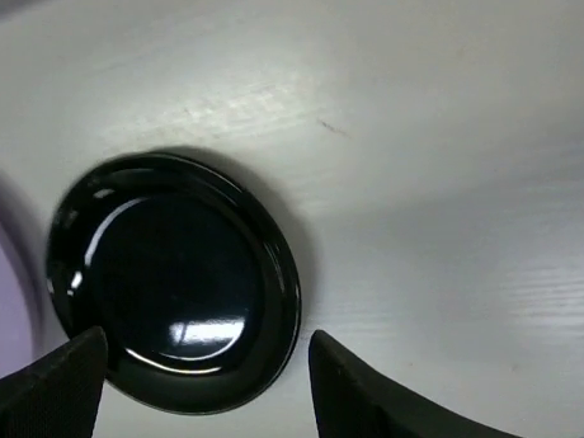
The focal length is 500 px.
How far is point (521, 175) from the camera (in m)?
0.201
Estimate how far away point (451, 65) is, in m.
0.196
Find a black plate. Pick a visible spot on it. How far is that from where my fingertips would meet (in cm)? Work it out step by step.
Where the fingertips would meet: at (206, 339), depth ≈ 14.9 cm
Black plate: at (168, 257), depth ≈ 26.4 cm
Ahead = object depth - fingertip depth = 26.4 - 14.9 = 11.5 cm
Right of the fingertips ≈ -2.5 cm
Down from the fingertips ≈ -2.9 cm
Straight-line distance = √(ahead² + right² + down²) = √(11.5² + (-2.5)² + (-2.9)²) = 12.1 cm
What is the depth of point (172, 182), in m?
0.241
